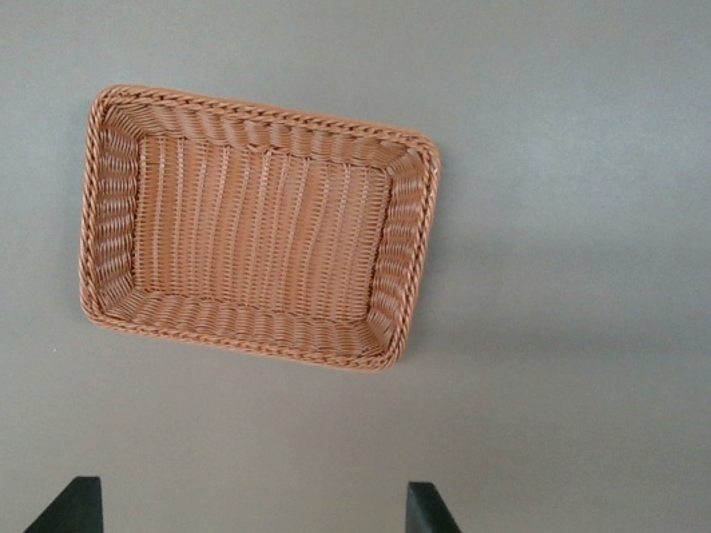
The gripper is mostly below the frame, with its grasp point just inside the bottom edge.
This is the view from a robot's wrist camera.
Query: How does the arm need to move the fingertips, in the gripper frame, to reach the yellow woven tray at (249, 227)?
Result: left 33 mm, up 121 mm, forward 420 mm
